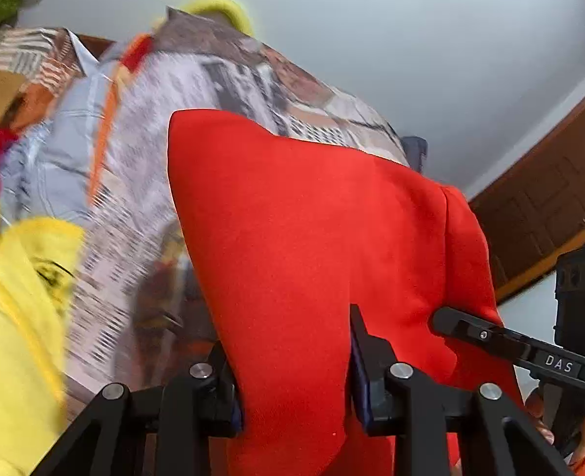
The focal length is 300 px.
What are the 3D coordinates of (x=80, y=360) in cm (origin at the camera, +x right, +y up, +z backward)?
(-19.1, -10.9, -20.1)

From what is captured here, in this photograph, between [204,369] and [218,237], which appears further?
[218,237]

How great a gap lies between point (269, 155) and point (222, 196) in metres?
0.039

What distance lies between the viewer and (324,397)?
0.093 metres

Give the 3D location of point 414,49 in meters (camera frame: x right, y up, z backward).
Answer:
(0.587, 0.923, -1.162)

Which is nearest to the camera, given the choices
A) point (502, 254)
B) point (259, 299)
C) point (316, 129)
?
point (259, 299)

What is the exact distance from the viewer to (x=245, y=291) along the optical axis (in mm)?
107

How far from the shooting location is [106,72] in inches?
13.04

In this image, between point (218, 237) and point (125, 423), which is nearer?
point (125, 423)

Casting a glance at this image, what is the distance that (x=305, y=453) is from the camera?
84 mm

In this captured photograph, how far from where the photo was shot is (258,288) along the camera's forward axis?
0.108 metres

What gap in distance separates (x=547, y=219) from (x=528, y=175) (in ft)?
1.258

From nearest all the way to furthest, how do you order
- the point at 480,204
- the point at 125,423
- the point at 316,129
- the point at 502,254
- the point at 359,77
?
1. the point at 125,423
2. the point at 316,129
3. the point at 359,77
4. the point at 502,254
5. the point at 480,204

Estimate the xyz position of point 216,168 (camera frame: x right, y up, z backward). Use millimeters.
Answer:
(-35, 32, -133)

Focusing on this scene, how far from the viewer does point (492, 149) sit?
175.3cm

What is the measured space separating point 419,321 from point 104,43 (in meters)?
0.838

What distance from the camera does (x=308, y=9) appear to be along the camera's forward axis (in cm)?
99.6

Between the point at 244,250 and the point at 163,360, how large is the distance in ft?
0.689

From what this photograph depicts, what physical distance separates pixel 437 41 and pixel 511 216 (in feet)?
4.307

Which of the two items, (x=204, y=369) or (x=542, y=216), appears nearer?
(x=204, y=369)

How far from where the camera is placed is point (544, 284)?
97.2 cm

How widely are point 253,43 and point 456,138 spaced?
166.1 centimetres

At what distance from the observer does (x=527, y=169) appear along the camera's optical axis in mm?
1633
